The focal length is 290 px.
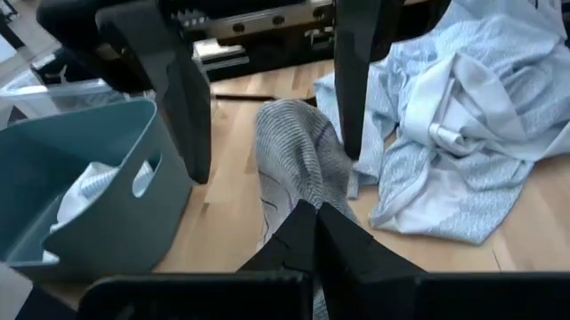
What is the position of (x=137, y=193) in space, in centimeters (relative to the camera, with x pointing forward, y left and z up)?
(30.9, 16.2, -3.3)

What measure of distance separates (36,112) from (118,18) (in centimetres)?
41.5

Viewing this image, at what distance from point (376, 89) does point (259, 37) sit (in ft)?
1.06

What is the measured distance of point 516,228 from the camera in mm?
268

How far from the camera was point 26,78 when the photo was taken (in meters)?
0.42

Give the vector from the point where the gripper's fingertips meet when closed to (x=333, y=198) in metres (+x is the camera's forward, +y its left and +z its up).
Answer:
(0.002, -0.008, 0.005)

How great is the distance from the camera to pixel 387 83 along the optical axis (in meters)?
0.42

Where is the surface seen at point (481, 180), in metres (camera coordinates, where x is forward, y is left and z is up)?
(0.307, -0.209, -0.019)

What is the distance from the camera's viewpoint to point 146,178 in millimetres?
331

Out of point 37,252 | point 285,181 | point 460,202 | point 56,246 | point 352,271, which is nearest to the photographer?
point 352,271

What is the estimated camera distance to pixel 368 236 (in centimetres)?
7.6

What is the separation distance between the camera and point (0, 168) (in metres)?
0.38

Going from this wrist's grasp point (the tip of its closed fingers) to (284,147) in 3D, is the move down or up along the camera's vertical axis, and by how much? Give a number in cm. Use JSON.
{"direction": "up", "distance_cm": 2.5}

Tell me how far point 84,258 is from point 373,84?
407mm

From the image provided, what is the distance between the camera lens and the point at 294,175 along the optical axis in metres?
0.10

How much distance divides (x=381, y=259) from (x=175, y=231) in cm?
35.0

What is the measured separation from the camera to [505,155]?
31.5 cm

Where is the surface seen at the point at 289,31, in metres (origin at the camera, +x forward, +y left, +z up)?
(0.130, -0.001, 0.060)

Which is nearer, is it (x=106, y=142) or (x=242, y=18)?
(x=242, y=18)

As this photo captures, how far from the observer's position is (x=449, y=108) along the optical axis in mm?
340

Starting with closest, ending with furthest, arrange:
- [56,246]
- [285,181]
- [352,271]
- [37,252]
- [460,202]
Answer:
[352,271]
[285,181]
[56,246]
[460,202]
[37,252]

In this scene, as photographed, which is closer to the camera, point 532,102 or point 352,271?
point 352,271

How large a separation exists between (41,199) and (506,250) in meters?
0.58

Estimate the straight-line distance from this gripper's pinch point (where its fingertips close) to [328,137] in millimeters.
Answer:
30

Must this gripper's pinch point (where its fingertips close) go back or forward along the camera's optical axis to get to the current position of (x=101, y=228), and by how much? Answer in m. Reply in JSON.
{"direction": "forward", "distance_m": 0.150}

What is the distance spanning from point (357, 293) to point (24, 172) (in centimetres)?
51.0
